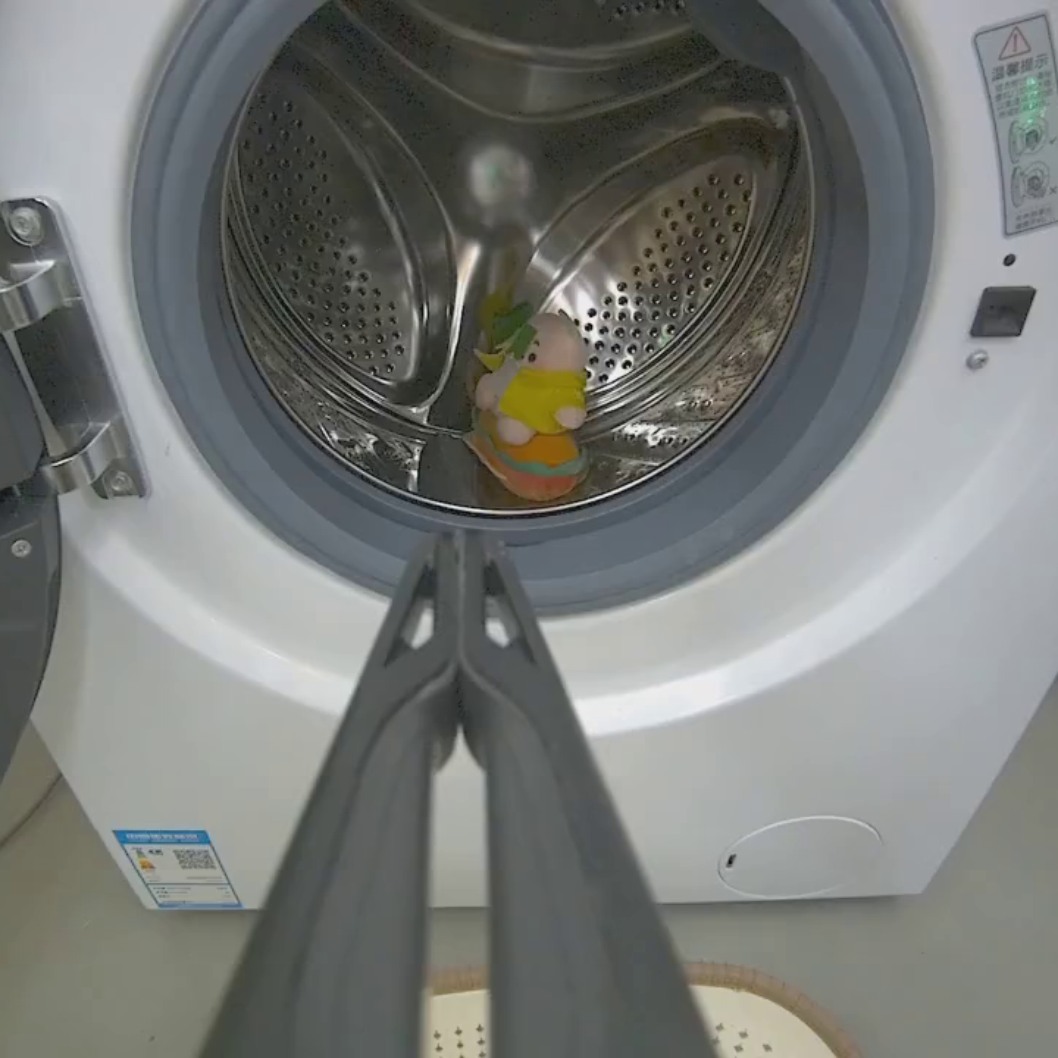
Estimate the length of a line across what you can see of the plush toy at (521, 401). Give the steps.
Physical span ≈ 10.1 cm
Endpoints: (475, 401), (584, 403)
Span in the image = √((584 − 475)² + (403 − 401)²) = 109 px
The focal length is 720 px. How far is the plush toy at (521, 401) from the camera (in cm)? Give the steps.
Distance = focal length × physical span ÷ span in the image = 720 × 10.1 ÷ 109 = 66.7 cm
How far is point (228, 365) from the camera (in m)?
0.350
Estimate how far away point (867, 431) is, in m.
0.344
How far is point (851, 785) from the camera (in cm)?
45.9
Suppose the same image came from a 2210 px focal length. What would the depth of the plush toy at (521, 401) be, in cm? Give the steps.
Distance = focal length × physical span ÷ span in the image = 2210 × 10.1 ÷ 109 = 204.8 cm
